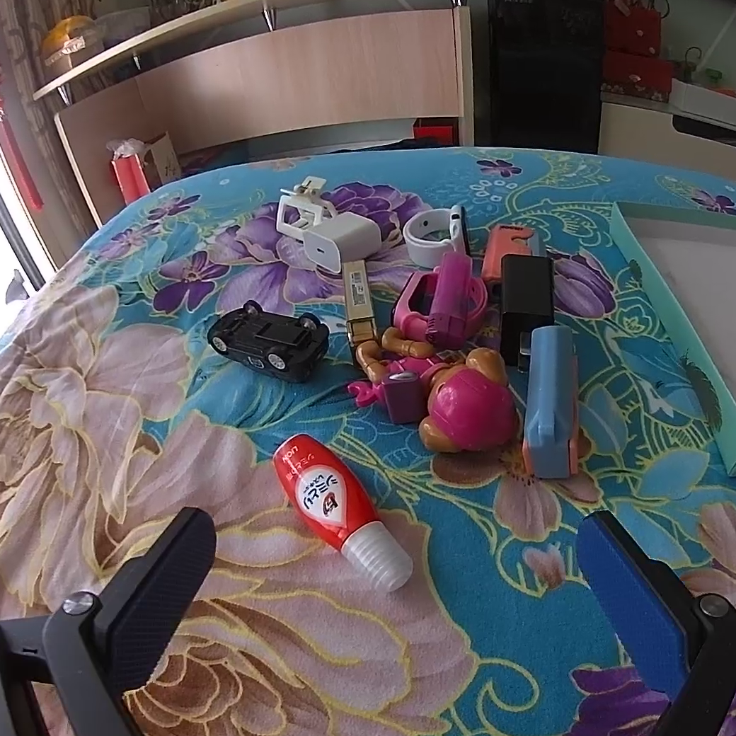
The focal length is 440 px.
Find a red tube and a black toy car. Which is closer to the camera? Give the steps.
Red tube: pixel (328, 496), depth ≈ 16.2 cm
Black toy car: pixel (280, 346), depth ≈ 21.6 cm
Depths: 16.2 < 21.6
Closer: red tube
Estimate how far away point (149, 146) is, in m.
1.070
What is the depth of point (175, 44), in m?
1.187
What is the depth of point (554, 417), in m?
0.159
